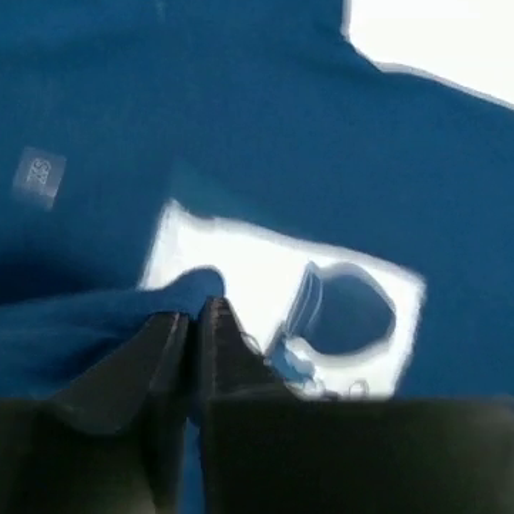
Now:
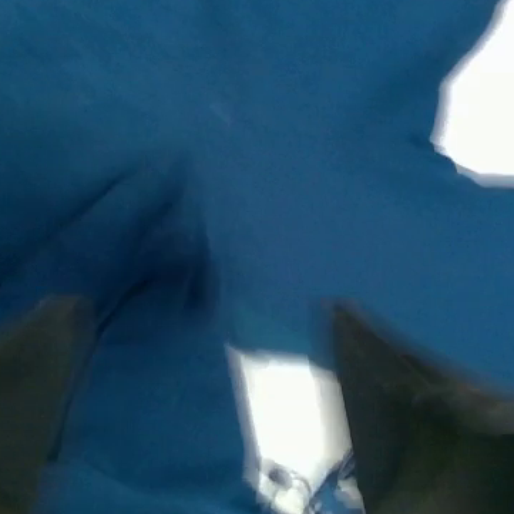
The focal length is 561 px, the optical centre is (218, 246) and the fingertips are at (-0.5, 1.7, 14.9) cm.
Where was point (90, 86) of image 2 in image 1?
out of view
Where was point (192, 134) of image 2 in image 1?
[136, 20]
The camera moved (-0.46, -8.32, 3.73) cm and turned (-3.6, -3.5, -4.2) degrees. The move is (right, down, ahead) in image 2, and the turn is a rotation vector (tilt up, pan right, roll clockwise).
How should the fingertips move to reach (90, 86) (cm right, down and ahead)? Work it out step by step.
Match in image 1: out of view, so can't triangulate
Depth ≈ 21.0 cm
Right of the camera = (x - centre x) · depth / focal length = (90 - 218) · 21.0 / 561 = -4.8 cm
Down from the camera = (y - centre y) · depth / focal length = (86 - 246) · 21.0 / 561 = -6.0 cm
From the fingertips = (right, down, depth) - fingertips = (-4.8, -6.0, 21.0) - (-0.5, 1.7, 14.9) = (-4.3, -7.7, 6.1) cm
Between the fingers? no
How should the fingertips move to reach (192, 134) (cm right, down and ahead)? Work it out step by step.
Match in image 1: (136, 20)
Lens distortion: small
Without the rotation = (136, 20) rotated by (3.6, 3.5, 4.2) degrees = (187, -25)
Parallax in y = -25 - 134 = -159 px
Pixels from centre = -25 - 246 = -271 px
Depth = (focal length · move down - pixels from centre · move ahead) / parallax = (561 · (-8.32) - (-271) · 3.73) / (-159) = (-4667.52 - (-1010.83)) / (-159) = -3656.69 / (-159) = 23.0 cm
Right of the camera = (x - centre x) · depth / focal length = (192 - 218) · 23.0 / 561 = -1.1 cm
Down from the camera = (y - centre y) · depth / focal length = (134 - 246) · 23.0 / 561 = -4.6 cm
From the fingertips = (right, down, depth) - fingertips = (-1.1, -4.6, 23.0) - (-0.5, 1.7, 14.9) = (-0.6, -6.3, 8.1) cm
Between the fingers? no
